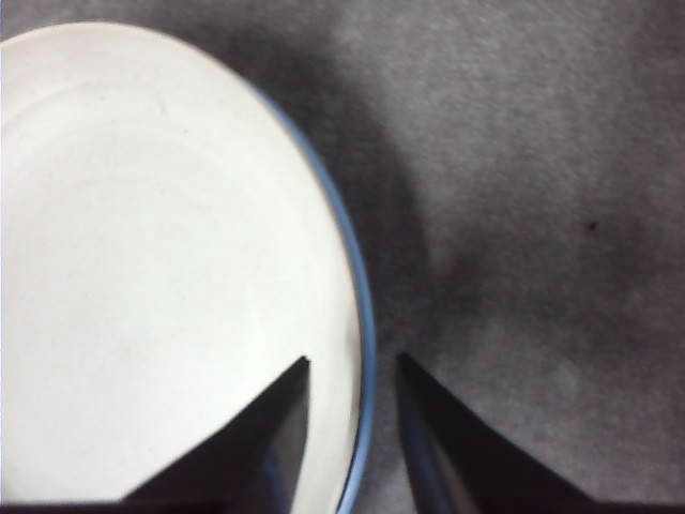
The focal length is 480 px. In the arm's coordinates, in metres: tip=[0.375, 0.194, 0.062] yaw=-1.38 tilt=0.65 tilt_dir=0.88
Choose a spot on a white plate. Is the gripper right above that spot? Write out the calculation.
White plate: at (177, 254)
Spot straight below the gripper: (354, 371)
Offset right in the picture ≈ -0.072 m
Offset up in the picture ≈ 0.034 m
Picture right, in the arm's axes = (cos(yaw), sin(yaw)) = (cos(-1.38), sin(-1.38)) = (0.190, -0.982)
Picture up, in the arm's axes = (-sin(yaw), cos(yaw)) = (0.982, 0.190)
Move = offset right * picture right + offset up * picture up = -0.072 * (0.190, -0.982) + 0.034 * (0.982, 0.190) = (0.020, 0.077) m
Goal = tip + move = (0.375, 0.194) + (0.020, 0.077) = (0.395, 0.271) m
Distance to move = sqrt(0.020^2 + 0.077^2) = 0.080 m
Lined up (within 0.02 m)? 0.080 >= 0.02, so no
